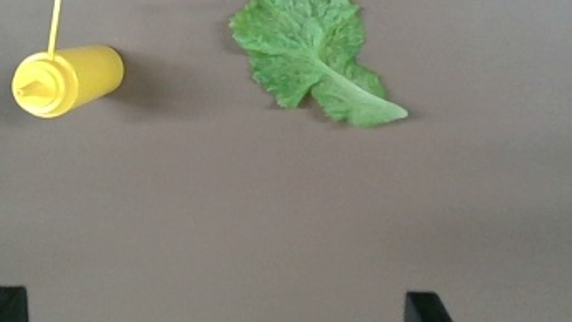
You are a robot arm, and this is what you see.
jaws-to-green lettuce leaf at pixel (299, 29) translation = Right by 45 millimeters, up by 50 millimeters, forward by 419 millimeters
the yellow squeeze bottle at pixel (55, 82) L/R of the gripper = Left
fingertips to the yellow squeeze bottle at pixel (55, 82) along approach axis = 292 millimeters
